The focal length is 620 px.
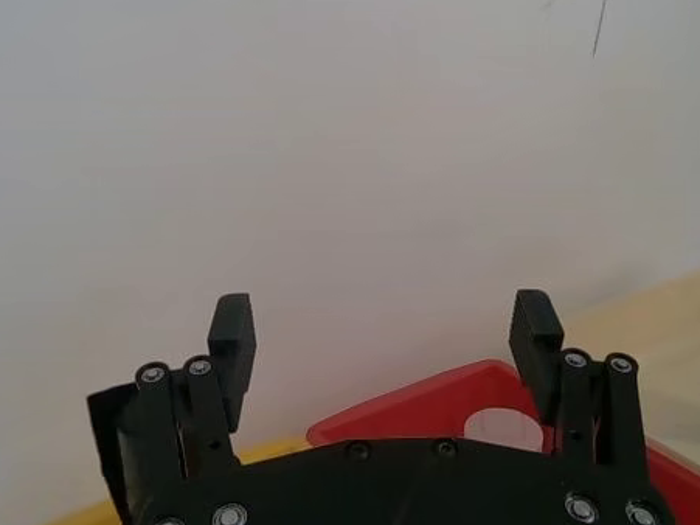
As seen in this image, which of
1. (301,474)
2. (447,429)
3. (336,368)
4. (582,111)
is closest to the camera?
(301,474)

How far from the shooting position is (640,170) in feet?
2.199

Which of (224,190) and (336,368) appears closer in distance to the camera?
(224,190)

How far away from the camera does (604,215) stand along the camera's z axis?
2.162 ft

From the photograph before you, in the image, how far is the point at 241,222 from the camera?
17.32 inches

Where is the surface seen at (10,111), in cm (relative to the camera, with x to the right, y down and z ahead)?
(-19.0, -8.5, 34.8)

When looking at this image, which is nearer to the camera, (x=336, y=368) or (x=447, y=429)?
(x=447, y=429)

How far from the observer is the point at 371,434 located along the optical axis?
441 millimetres

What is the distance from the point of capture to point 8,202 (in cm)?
36.1

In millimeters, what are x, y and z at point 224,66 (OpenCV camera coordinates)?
(-82, -128, 402)

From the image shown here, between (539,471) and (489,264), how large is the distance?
0.490 m

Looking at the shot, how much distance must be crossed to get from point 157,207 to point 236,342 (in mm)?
271

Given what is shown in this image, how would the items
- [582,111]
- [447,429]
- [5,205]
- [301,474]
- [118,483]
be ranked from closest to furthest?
[301,474] → [118,483] → [5,205] → [447,429] → [582,111]

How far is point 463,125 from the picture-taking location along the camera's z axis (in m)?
0.520

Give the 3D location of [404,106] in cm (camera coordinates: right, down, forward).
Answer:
(4.3, -12.3, 48.3)

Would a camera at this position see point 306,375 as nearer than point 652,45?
Yes

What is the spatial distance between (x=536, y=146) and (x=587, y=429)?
0.480 m

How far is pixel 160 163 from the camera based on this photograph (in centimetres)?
39.9

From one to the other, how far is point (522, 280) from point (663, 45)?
29.5 centimetres

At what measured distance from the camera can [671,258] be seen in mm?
759

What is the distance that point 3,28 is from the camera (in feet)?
1.100

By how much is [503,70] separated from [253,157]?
0.794ft

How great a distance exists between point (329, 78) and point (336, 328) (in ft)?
0.653
